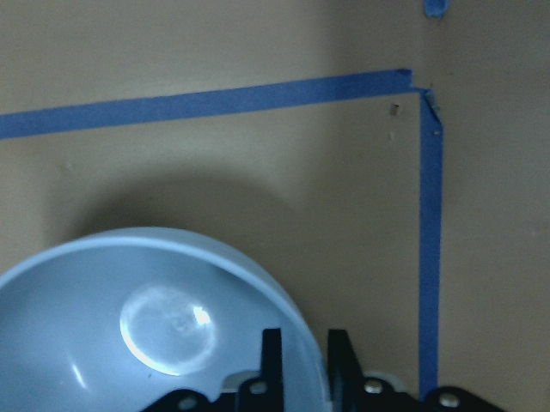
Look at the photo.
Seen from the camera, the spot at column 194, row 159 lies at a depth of 17.1 cm.
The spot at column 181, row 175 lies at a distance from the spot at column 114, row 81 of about 4.6 cm.
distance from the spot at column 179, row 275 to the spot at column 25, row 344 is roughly 6.6 cm
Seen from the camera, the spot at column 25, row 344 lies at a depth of 16.2 cm.
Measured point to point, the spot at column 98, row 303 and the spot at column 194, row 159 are 7.7 cm apart.
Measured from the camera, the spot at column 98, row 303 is 17.6 cm away.
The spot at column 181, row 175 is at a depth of 17.3 cm.
